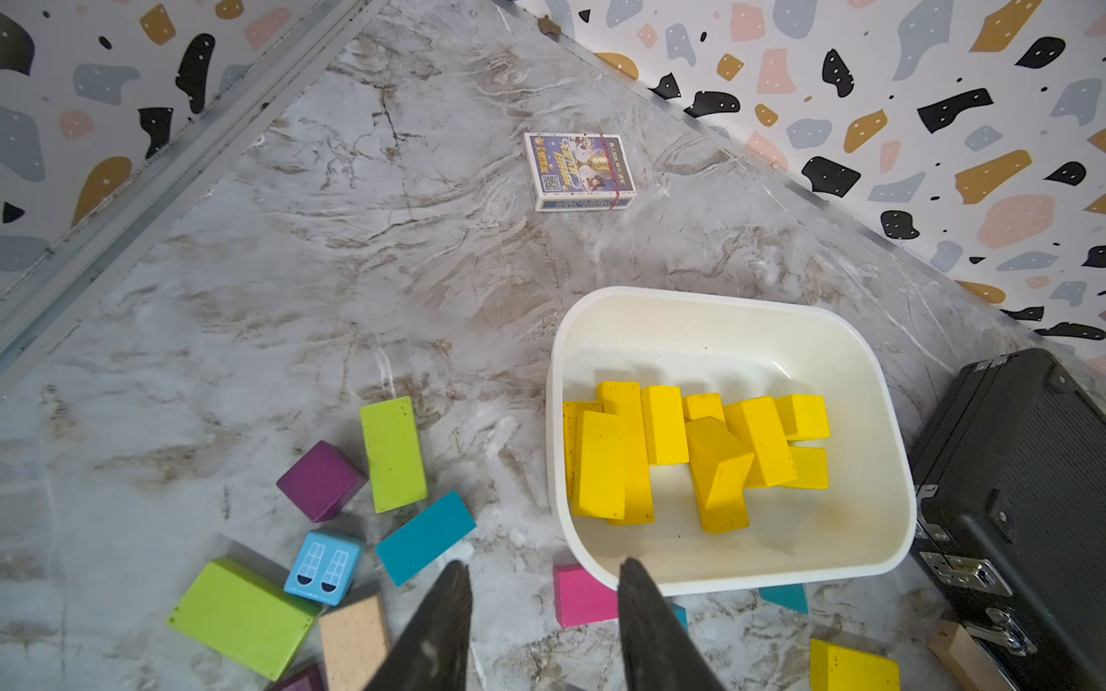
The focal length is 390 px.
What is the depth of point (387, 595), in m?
0.22
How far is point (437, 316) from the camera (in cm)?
27.2
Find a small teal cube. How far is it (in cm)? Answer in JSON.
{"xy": [320, 577], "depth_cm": 20.0}
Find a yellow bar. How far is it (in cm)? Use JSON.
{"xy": [620, 394], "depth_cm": 26.9}
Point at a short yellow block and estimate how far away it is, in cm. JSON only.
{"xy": [804, 421], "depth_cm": 28.2}
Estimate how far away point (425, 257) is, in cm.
28.1
